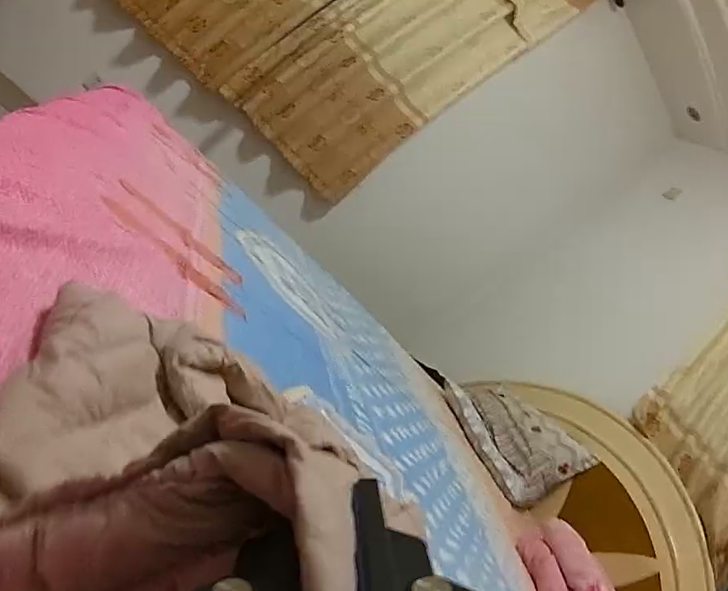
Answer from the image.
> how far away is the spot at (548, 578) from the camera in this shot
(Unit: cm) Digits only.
98.4
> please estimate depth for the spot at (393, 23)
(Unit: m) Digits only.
1.919
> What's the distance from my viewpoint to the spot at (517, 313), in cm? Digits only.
243.4
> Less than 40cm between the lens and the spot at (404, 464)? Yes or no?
No
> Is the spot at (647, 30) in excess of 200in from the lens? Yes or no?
No
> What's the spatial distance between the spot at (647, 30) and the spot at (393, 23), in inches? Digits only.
56.5
